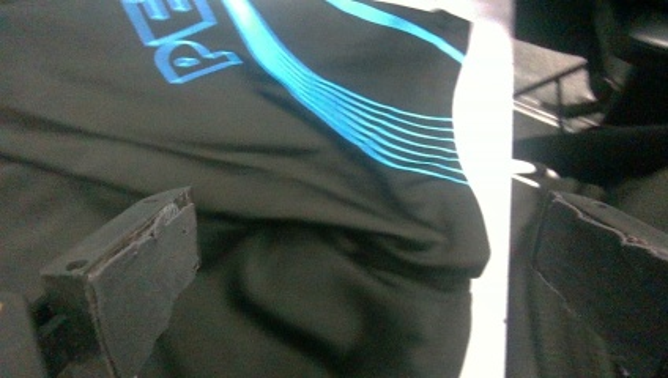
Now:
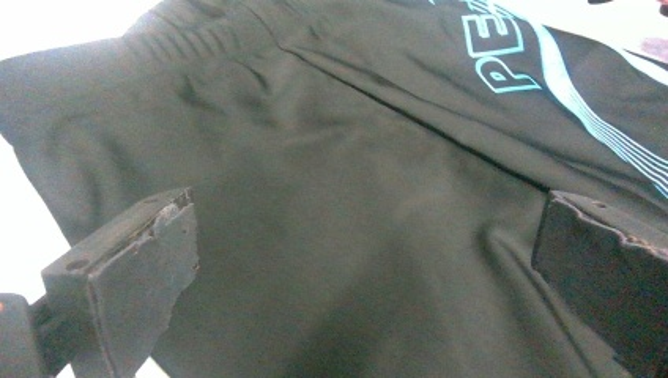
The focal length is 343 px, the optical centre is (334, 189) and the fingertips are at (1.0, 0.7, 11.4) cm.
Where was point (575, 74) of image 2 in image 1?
[282, 34]
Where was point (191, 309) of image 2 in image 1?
out of view
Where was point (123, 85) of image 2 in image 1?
out of view
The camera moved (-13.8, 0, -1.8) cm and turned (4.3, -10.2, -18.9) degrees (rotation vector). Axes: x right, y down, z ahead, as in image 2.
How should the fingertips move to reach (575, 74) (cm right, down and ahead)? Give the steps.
In image 1: (282, 34)
Lens distortion: small
Without the rotation = (282, 34) rotated by (-4.3, 10.2, 18.9) degrees = (390, 65)
Parallax in x = 390 - 575 = -185 px
Pixels from centre = 390 - 334 = 56 px
Depth = (focal length * move right - pixels from centre * move ahead) / parallax = (343 * (-13.8) - 56 * (-1.8)) / (-185) = (-4733.4 - (-100.8)) / (-185) = -4632.6 / (-185) = 25.0 cm
Right of the camera ~ 17.8 cm
Down from the camera ~ -8.5 cm
Offset = (right, down, depth) - fingertips = (17.8, -8.5, 25.0) - (1.0, 0.7, 11.4) = (16.8, -9.2, 13.6) cm
Between the fingers? no
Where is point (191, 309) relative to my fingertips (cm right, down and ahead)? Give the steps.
In image 1: out of view, so can't triangulate
Depth ~ 12.9 cm
Right of the camera = (x - centre x) * depth / focal length = (191 - 334) * 12.9 / 343 = -5.4 cm
Down from the camera = (y - centre y) * depth / focal length = (309 - 189) * 12.9 / 343 = 4.5 cm
Offset = (right, down, depth) - fingertips = (-5.4, 4.5, 12.9) - (1.0, 0.7, 11.4) = (-6.4, 3.8, 1.5) cm
Between the fingers? no
